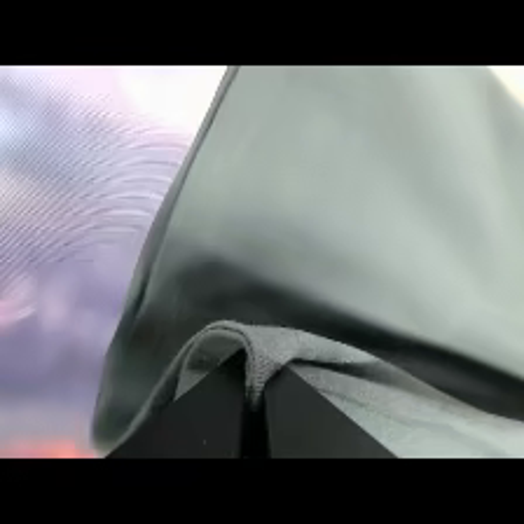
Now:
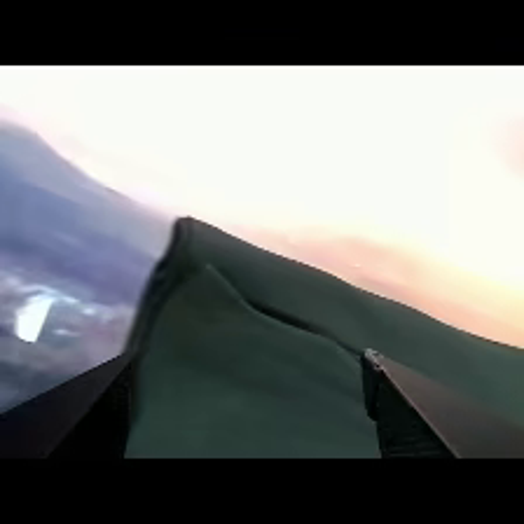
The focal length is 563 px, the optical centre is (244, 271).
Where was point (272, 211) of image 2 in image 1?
out of view
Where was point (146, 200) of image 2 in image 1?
out of view
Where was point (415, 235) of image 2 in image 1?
out of view
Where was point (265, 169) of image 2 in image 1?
out of view
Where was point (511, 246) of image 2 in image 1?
out of view
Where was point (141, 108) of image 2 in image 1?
out of view
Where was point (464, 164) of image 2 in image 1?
out of view
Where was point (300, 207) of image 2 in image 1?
out of view
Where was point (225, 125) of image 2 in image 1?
out of view
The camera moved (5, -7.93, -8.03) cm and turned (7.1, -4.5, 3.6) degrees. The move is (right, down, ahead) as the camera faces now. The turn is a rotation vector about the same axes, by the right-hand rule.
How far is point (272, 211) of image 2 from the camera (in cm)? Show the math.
Same point in image 1: out of view, so can't triangulate
Estimated depth ≈ 34.3 cm
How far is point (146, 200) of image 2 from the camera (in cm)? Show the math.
Same point in image 1: out of view, so can't triangulate
Estimated depth ≈ 31.1 cm
